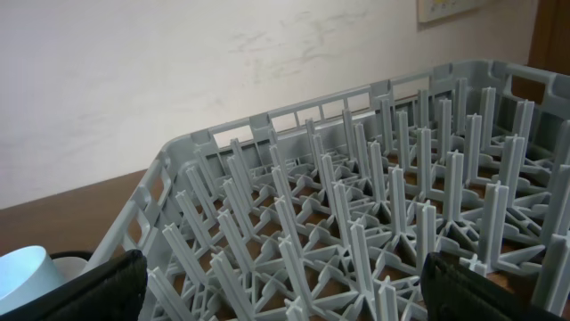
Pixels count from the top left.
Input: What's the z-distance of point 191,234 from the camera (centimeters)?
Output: Approximately 38.1 cm
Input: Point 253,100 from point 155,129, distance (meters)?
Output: Approximately 0.214 m
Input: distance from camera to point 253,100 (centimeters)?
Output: Approximately 58.9 cm
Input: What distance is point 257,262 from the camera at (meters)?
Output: Approximately 0.302 m
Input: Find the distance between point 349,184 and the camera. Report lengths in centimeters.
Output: Approximately 38.8 cm
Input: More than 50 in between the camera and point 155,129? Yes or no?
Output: No
